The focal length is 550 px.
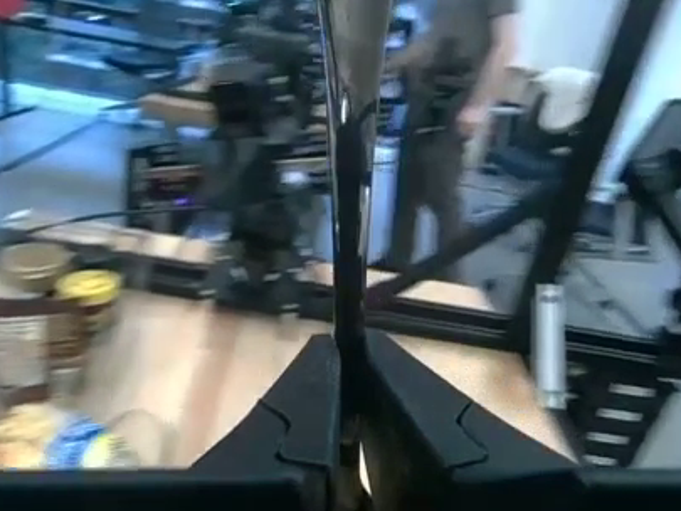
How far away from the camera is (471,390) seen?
0.66m

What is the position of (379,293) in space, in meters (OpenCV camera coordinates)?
(0.049, 0.050, 0.720)

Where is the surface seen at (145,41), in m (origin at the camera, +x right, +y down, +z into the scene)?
(-1.564, -1.715, 4.269)

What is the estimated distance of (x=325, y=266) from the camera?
0.82 metres

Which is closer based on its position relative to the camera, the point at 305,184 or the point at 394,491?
the point at 394,491

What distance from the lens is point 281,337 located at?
67.8cm

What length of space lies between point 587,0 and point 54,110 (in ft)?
13.43

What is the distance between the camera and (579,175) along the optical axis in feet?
2.13

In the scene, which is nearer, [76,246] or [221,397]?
[221,397]

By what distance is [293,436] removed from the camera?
0.07 meters

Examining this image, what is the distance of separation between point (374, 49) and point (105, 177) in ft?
13.07

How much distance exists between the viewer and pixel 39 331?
0.43 metres

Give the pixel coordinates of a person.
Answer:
[459, 57]

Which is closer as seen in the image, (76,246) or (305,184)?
(305,184)

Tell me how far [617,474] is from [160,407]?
0.54 metres

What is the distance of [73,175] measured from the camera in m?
3.60

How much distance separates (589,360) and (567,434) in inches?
6.88

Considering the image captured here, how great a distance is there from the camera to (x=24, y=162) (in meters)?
3.66
